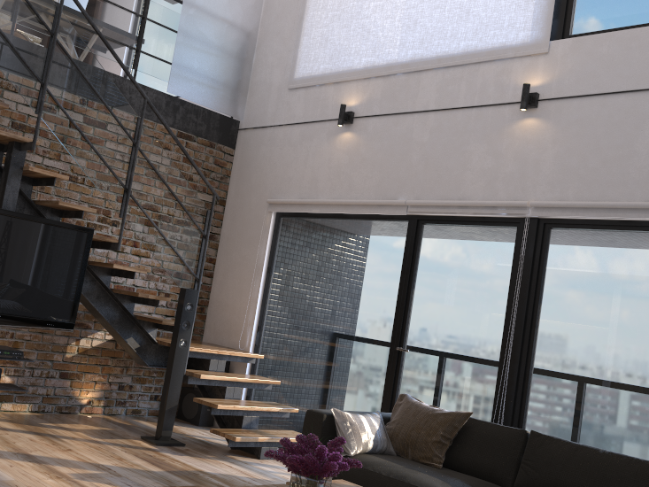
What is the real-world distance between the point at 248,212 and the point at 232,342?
124 cm

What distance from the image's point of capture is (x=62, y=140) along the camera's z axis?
213 inches

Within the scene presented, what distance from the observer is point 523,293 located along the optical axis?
539 centimetres

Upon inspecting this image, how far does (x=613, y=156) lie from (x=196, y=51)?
394cm

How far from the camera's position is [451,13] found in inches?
244

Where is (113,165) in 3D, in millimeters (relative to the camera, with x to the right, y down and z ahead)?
(-1552, -577, 5703)

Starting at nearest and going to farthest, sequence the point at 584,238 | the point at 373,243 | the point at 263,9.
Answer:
1. the point at 584,238
2. the point at 373,243
3. the point at 263,9

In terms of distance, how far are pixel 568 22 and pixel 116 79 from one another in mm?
3719

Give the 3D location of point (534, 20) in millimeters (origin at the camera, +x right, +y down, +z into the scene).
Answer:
(1492, -1587, 5670)

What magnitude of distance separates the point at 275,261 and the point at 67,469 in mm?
2991

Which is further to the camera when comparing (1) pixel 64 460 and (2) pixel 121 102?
(2) pixel 121 102

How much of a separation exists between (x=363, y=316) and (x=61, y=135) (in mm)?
2713

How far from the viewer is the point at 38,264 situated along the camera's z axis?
533cm

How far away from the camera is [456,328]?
5764 millimetres

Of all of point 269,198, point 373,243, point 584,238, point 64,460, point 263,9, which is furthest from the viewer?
point 263,9

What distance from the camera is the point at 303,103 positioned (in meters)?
7.20

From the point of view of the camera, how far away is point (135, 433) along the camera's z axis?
6218mm

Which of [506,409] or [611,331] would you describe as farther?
[506,409]

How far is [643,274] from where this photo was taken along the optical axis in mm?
4930

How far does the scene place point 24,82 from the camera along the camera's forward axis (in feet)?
17.0

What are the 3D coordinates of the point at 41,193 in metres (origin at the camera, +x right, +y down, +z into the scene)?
(-2.32, -0.41, 6.31)

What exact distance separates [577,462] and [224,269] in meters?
4.05

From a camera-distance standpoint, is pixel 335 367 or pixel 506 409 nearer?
pixel 506 409
